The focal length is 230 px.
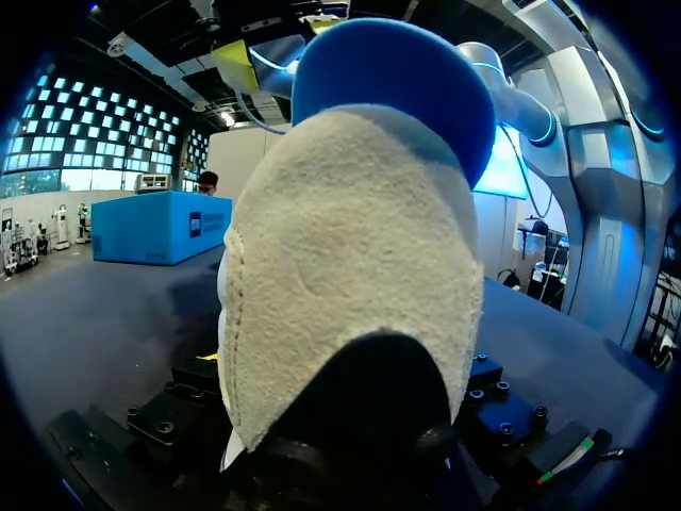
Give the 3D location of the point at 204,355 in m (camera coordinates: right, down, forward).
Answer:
(-0.098, 0.069, 0.134)

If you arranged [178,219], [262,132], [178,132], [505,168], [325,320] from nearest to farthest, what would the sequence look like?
1. [325,320]
2. [178,219]
3. [505,168]
4. [262,132]
5. [178,132]

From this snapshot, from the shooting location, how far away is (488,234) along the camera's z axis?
2187 mm

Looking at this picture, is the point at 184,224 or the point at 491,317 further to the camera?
the point at 184,224

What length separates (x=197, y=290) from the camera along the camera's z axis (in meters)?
0.254

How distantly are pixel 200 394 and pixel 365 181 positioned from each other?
0.080 m

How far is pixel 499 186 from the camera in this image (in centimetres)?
143.4

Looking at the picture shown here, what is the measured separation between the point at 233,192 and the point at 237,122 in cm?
433.3

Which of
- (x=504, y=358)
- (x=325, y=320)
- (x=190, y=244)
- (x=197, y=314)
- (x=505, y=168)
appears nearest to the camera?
(x=325, y=320)

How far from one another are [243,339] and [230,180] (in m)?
2.702

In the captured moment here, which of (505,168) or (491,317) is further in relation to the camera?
(505,168)

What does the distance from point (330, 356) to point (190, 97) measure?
6.324 metres

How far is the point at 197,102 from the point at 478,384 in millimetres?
6580

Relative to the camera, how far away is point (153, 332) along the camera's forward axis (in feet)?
0.462

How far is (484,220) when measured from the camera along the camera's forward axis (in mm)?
2171

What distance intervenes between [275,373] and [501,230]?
9.118 ft

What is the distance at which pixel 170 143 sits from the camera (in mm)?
4050

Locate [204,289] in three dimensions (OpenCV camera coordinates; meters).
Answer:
(-0.177, 0.037, 0.259)

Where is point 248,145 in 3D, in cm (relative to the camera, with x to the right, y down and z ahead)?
(-103.4, -132.4, 219.3)

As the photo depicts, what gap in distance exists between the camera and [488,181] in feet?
4.857

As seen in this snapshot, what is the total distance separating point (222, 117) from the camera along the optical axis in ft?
15.639

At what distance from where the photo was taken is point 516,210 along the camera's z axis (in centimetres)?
221.9

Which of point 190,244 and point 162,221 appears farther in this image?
point 190,244
